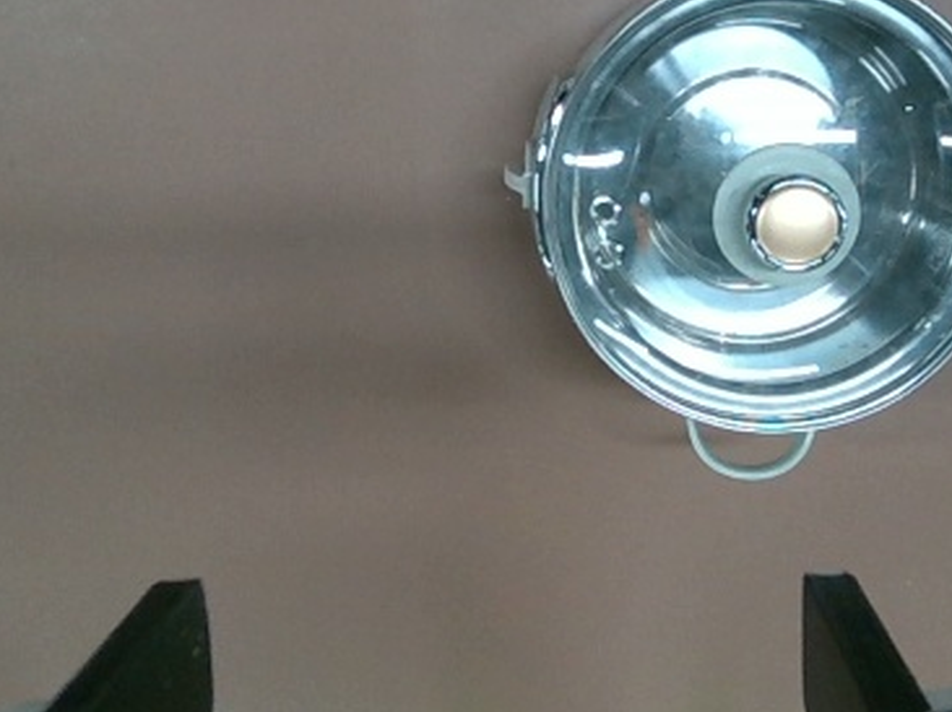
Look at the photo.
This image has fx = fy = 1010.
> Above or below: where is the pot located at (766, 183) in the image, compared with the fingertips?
above
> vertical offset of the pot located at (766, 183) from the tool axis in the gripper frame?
up 4.4 cm
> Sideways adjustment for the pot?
right 10.5 cm
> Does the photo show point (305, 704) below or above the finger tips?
below
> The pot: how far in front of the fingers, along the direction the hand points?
31.9 cm
